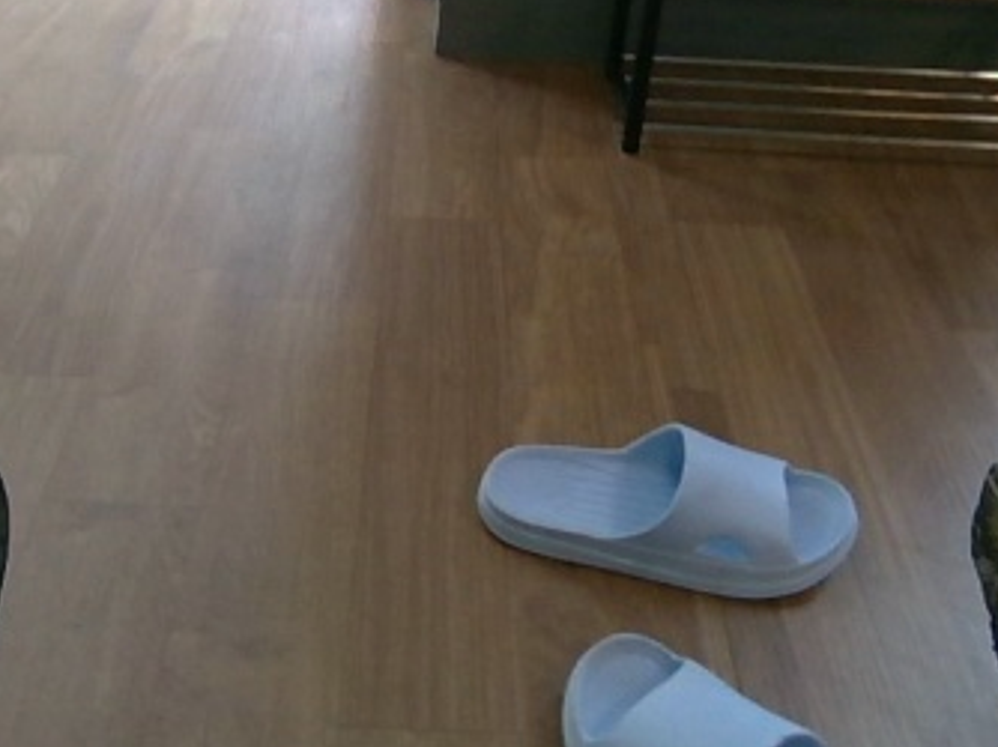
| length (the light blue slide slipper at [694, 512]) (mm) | 229 |
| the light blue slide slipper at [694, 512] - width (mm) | 94 |
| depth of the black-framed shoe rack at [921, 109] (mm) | 1301 |
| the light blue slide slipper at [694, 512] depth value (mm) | 724 |
